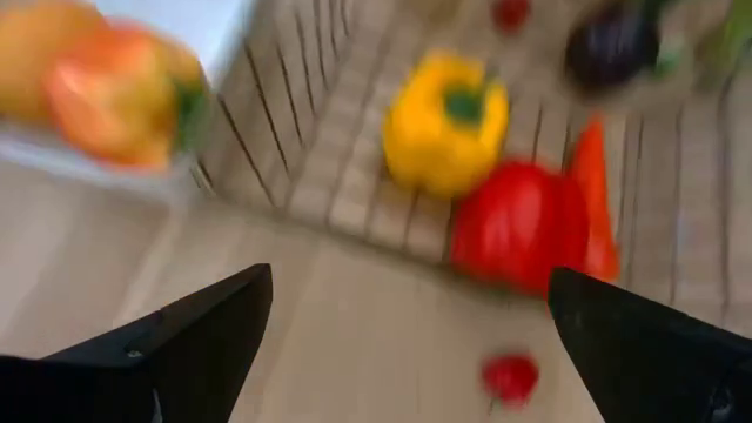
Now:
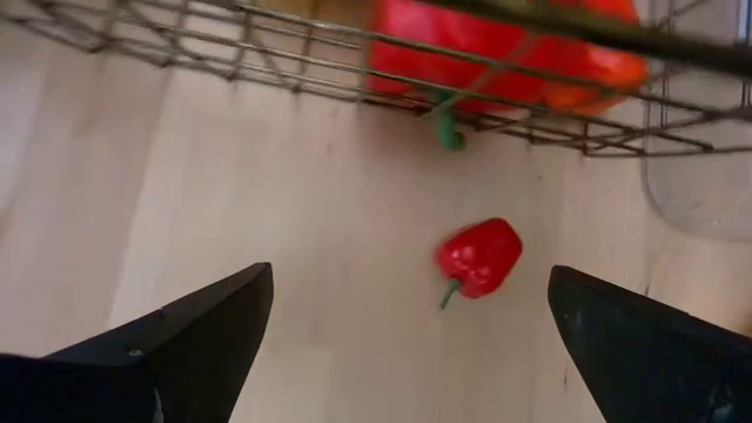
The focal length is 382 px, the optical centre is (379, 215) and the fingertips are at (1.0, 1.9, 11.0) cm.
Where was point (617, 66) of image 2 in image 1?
[601, 267]
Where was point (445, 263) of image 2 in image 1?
[493, 383]
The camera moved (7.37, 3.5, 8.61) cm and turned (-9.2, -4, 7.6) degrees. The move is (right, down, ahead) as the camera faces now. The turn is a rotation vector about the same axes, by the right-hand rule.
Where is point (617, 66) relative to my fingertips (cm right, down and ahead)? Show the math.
Same point in image 1: (601, 267)
Lens distortion: small
Without the rotation = (601, 267) rotated by (9.2, 4, -7.6) degrees = (639, 174)
Disparity in y = 174 − 66 = 108 px
Pixels from centre = 174 − 215 = -41 px
Depth = (focal length × move down − pixels from centre × move ahead) / disparity = (382 × 3.5 − (-41) × 8.61) / 108 = (1337 − (-353.01)) / 108 = 1690.01 / 108 = 15.6 cm
Right of the camera ≈ 9.9 cm
Down from the camera ≈ -6.2 cm
From the fingertips = (right, down, depth) − fingertips = (9.9, -6.2, 15.6) − (1.0, 1.9, 11.0) = (8.9, -8.1, 4.6) cm
Between the fingers? no
